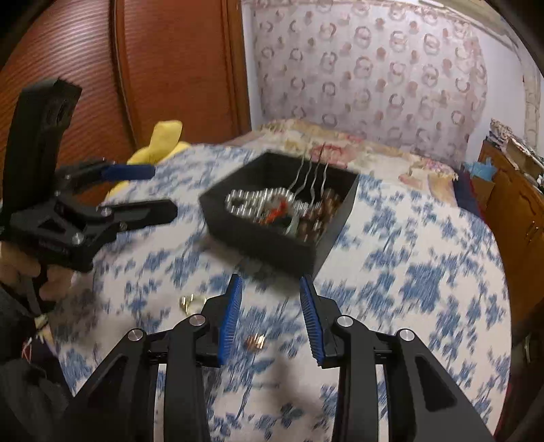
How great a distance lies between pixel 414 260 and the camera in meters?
0.19

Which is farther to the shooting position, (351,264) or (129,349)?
(351,264)

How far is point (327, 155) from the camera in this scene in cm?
103.9

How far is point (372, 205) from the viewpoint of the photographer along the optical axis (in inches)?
10.40

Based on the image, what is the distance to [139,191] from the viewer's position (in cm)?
34.0

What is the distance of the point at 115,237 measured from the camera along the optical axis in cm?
9.6

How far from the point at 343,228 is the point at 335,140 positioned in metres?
1.15

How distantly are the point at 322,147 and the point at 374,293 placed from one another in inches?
42.30

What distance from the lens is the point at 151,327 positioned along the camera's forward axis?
0.513 ft

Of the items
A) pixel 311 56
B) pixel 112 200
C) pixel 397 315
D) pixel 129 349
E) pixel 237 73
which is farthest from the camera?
pixel 311 56

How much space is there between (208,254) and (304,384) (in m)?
0.16

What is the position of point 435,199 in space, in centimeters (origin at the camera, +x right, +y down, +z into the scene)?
(27.2, -4.9, 26.7)

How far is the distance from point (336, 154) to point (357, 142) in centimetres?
26.4

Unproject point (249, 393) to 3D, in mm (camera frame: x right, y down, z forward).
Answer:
(-16, 120, 118)

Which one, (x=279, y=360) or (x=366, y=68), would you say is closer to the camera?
(x=279, y=360)

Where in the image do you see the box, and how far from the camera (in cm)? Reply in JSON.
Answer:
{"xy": [265, 245], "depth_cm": 18.1}

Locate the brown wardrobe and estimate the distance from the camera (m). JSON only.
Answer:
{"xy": [153, 75], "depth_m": 0.634}

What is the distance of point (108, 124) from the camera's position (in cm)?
58.9

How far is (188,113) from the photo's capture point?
36.41 inches
